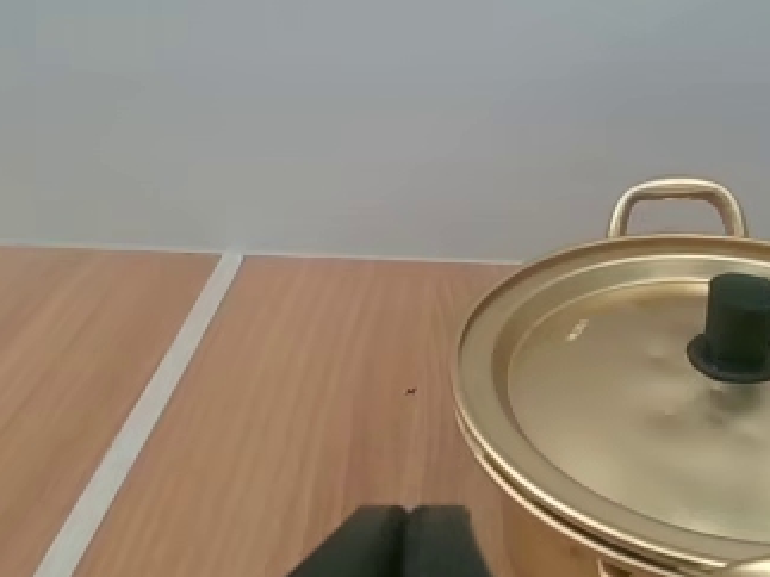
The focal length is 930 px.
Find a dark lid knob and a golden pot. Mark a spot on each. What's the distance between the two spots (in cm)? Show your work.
Dark lid knob: at (744, 303), depth: about 26.0 cm
Golden pot: at (749, 447), depth: about 24.6 cm
Offset across the image: about 3.8 cm
Depth offset = 26.0 - 24.6 = 1.4 cm
Distance = sqrt(offset across the image^2 + depth offset^2) = sqrt(3.8^2 + 1.4^2) = 4.0 cm
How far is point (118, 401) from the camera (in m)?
0.376
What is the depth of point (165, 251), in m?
0.488
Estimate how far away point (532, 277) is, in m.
0.324
